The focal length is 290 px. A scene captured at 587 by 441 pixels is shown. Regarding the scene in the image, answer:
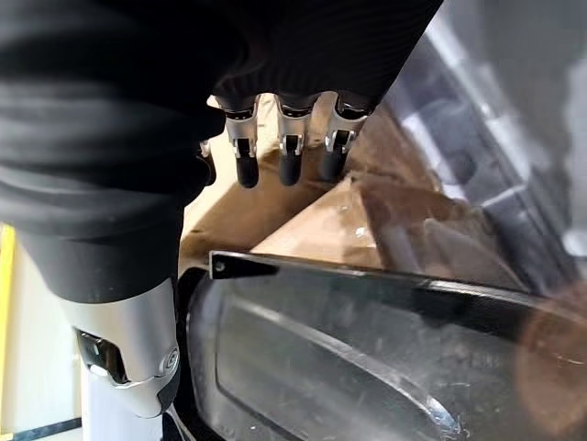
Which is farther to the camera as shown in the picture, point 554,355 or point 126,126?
point 554,355

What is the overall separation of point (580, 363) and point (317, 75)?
121 millimetres

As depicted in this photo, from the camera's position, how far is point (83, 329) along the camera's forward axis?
7.0 centimetres

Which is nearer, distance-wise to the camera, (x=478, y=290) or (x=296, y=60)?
(x=296, y=60)

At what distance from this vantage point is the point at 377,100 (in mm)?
98

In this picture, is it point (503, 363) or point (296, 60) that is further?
point (503, 363)

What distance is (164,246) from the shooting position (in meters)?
0.066

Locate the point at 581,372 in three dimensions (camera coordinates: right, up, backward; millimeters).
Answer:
(97, -44, -91)

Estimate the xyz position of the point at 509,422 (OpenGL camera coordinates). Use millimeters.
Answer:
(81, -66, -101)

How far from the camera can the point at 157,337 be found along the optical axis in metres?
0.078

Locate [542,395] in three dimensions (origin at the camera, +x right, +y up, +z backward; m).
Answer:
(0.089, -0.055, -0.097)

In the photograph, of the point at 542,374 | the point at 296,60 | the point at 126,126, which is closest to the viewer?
the point at 126,126

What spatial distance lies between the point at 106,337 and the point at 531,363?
131mm

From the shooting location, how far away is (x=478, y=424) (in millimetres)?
104

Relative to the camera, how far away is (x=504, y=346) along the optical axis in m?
0.097

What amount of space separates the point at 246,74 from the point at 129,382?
0.290ft

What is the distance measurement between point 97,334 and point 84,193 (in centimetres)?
3.9

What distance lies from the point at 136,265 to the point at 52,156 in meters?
0.026

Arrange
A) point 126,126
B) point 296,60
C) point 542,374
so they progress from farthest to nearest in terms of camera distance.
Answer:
1. point 542,374
2. point 296,60
3. point 126,126

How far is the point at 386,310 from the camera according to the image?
0.383ft

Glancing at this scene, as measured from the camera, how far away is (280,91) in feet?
0.278

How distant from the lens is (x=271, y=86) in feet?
0.268
